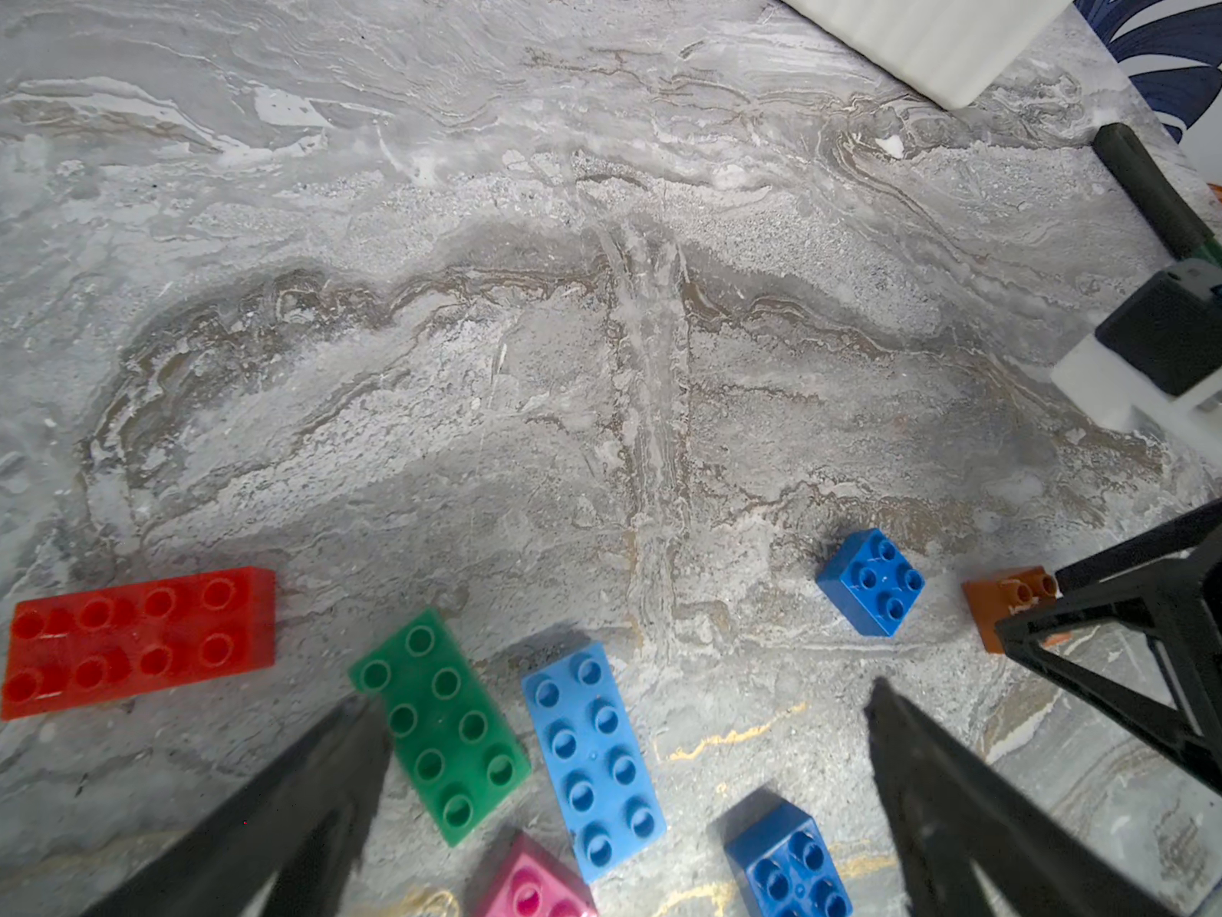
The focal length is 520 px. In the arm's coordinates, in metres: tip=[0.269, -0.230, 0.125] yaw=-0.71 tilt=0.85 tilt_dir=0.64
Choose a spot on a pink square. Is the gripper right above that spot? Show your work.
Pink square: pixel (531, 886)
Spot straight below the gripper: (563, 686)
Gap right in the picture: about -0.008 m
Gap up in the picture: about -0.054 m
Picture right, in the arm's axes = (cos(yaw), sin(yaw)) = (cos(-0.71), sin(-0.71)) = (0.758, -0.652)
Picture up, in the arm's axes = (-sin(yaw), cos(yaw)) = (0.652, 0.758)
Move = gap right * picture right + gap up * picture up = -0.008 * (0.758, -0.652) + (-0.054) * (0.652, 0.758) = (-0.041, -0.036) m
Target = tip + move = (0.269, -0.230) + (-0.041, -0.036) = (0.228, -0.266) m
Length of the move = sqrt((-0.041)^2 + (-0.036)^2) = 0.055 m
Lined up (within 0.02 m)? 0.055 >= 0.02, so no
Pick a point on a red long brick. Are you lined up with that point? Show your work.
Red long brick: pixel (137, 641)
Spot straight below the gripper: (563, 686)
Gap right in the picture: about -0.135 m
Gap up in the picture: about 0.014 m
Picture right, in the arm's axes = (cos(yaw), sin(yaw)) = (cos(-0.71), sin(-0.71)) = (0.758, -0.652)
Picture up, in the arm's axes = (-sin(yaw), cos(yaw)) = (0.652, 0.758)
Move = gap right * picture right + gap up * picture up = -0.135 * (0.758, -0.652) + 0.014 * (0.652, 0.758) = (-0.093, 0.099) m
Target = tip + move = (0.269, -0.230) + (-0.093, 0.099) = (0.176, -0.131) m
Length of the move = sqrt((-0.093)^2 + 0.099^2) = 0.136 m
Lined up (within 0.02 m)? 0.136 >= 0.02, so no
